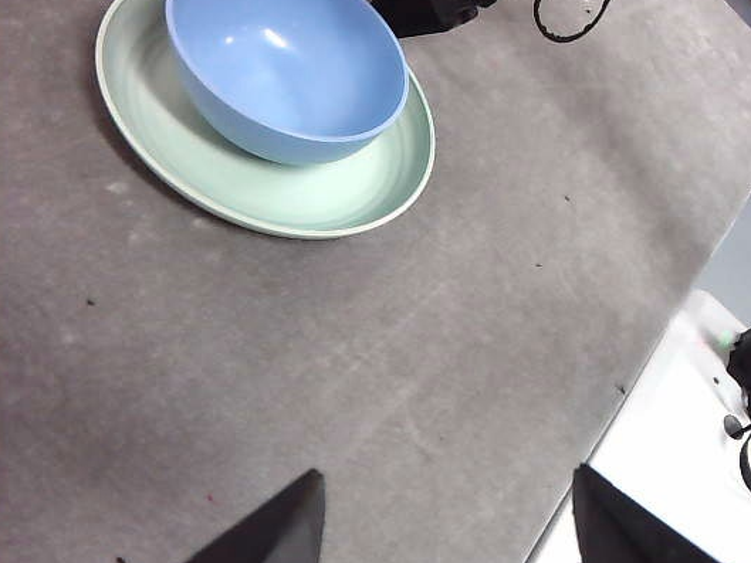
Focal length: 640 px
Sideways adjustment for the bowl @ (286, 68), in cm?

Left by 10.8 cm

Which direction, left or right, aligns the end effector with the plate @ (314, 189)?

Left

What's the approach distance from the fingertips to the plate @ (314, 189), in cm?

29.7 cm

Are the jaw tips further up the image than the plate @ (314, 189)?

No

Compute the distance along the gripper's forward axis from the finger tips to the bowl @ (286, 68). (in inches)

13.7 in

